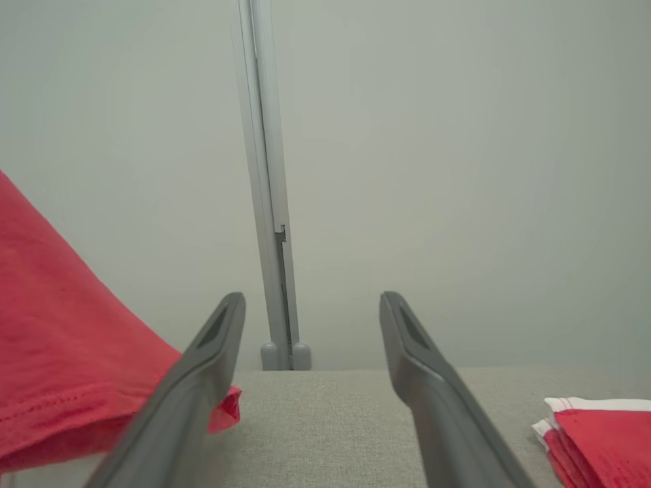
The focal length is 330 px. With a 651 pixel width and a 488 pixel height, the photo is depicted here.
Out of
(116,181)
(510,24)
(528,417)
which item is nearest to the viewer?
(528,417)

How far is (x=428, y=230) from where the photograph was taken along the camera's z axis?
25.23 inches

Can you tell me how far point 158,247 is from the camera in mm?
676

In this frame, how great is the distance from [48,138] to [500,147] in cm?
84.6

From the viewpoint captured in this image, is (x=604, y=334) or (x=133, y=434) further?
(x=604, y=334)

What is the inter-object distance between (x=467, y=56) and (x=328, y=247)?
396 mm

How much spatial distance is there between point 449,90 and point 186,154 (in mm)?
483

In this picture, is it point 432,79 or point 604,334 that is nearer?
point 432,79

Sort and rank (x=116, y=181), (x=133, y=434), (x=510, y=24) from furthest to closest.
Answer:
(x=116, y=181)
(x=510, y=24)
(x=133, y=434)

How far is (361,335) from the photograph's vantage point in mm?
694

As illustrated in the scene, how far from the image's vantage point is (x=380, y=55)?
589 mm

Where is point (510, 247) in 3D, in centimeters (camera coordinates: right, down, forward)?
(34.3, 0.8, 63.6)

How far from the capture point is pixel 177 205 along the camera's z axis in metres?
0.66

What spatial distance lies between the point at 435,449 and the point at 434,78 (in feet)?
2.09

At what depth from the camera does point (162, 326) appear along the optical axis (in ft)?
2.33

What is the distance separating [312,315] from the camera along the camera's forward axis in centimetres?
69.3

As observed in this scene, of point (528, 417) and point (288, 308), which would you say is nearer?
point (528, 417)

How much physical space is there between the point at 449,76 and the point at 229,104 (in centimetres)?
38.3

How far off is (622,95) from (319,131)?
503 mm

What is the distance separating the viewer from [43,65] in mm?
604

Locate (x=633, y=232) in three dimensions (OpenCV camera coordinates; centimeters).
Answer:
(55.1, -2.0, 61.6)

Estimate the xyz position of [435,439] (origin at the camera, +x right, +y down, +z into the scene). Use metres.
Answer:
(0.022, 0.039, 0.064)

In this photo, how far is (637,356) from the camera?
66.3 cm
